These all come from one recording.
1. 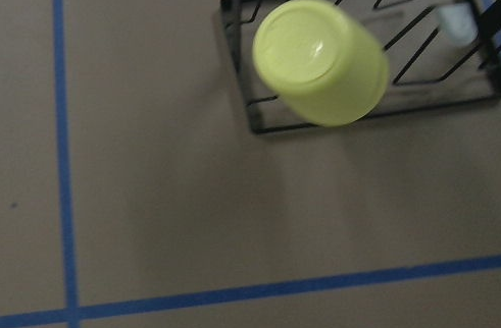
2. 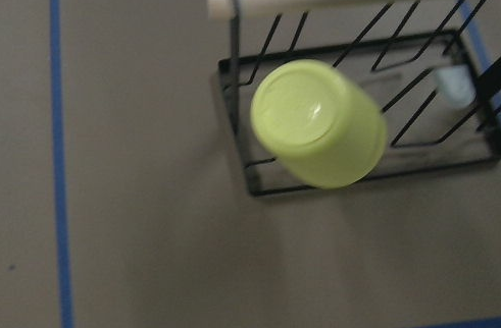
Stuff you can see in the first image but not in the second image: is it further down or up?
down

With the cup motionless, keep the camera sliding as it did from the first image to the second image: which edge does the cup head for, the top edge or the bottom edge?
the bottom edge

